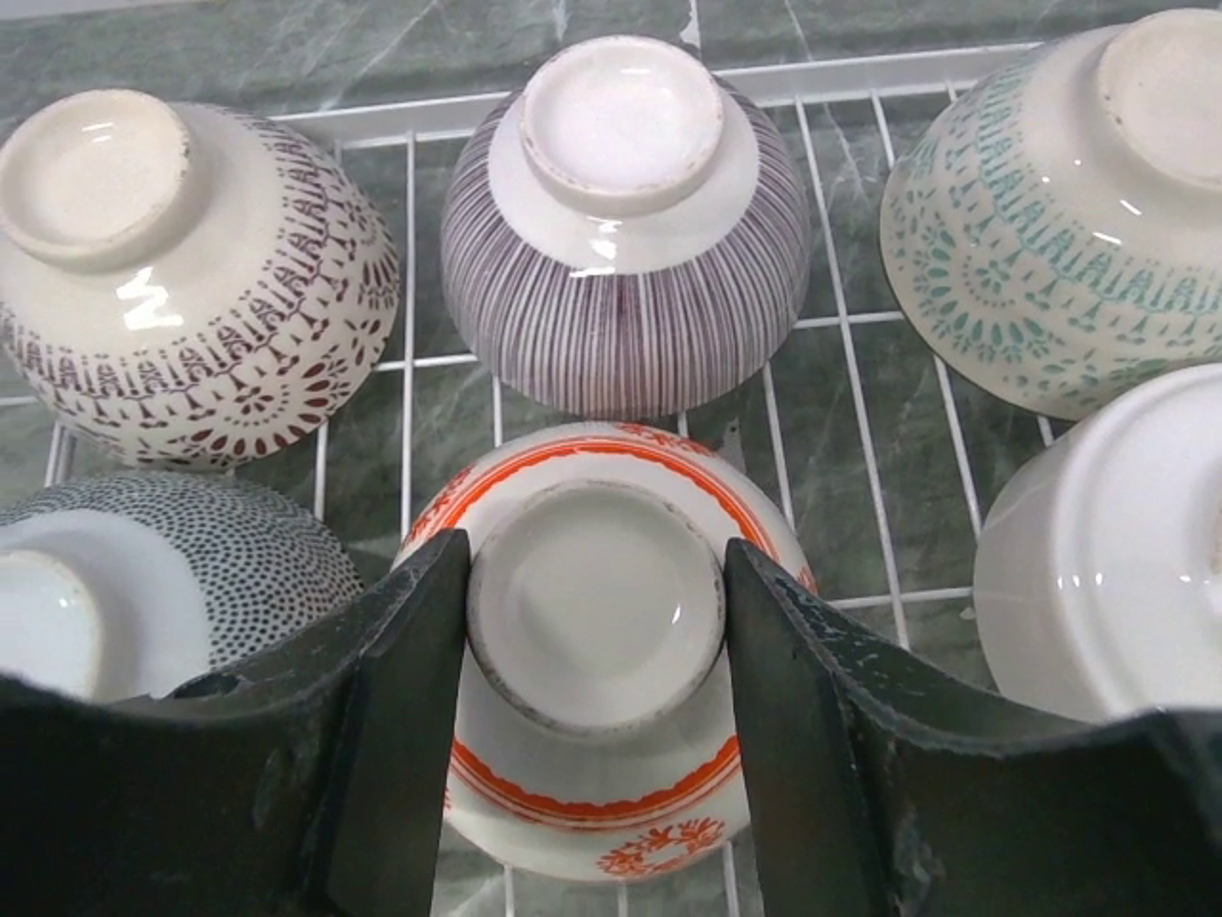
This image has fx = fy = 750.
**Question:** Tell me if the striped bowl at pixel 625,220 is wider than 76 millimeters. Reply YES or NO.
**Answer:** YES.

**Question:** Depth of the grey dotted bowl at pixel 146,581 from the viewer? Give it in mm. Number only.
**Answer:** 157

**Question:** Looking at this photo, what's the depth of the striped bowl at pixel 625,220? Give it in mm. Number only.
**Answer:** 179

